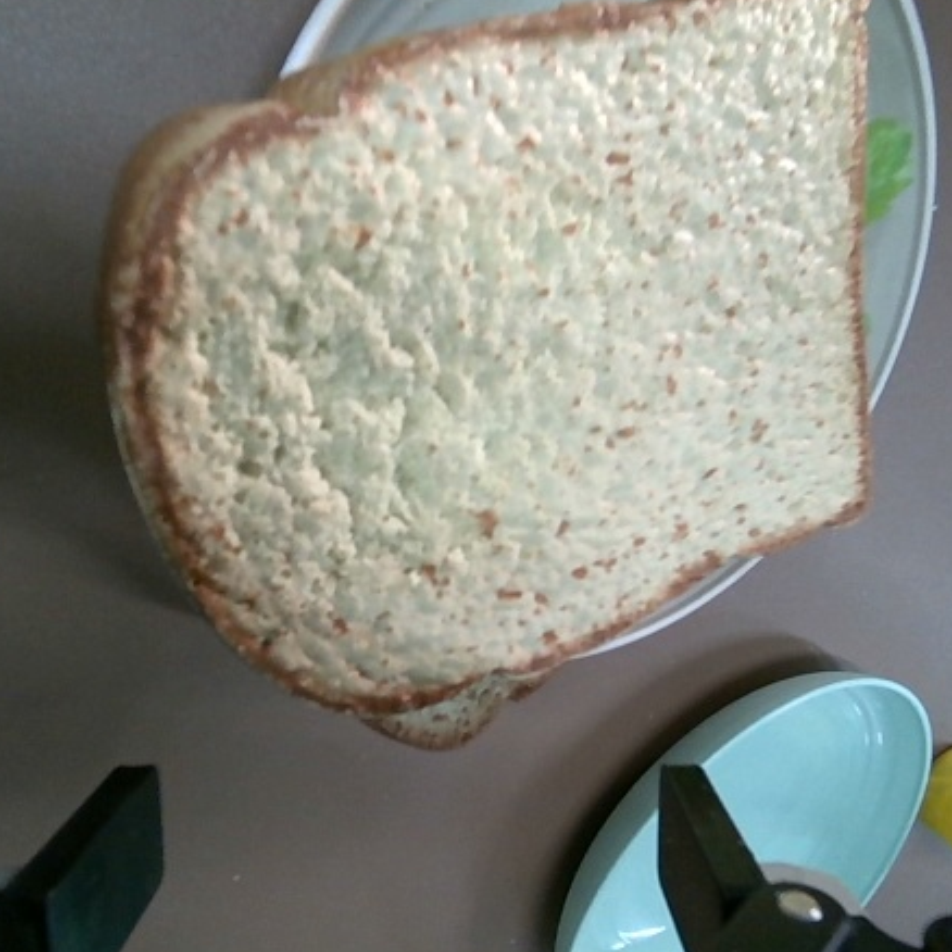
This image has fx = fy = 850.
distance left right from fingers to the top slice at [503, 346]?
0.016 metres to the right

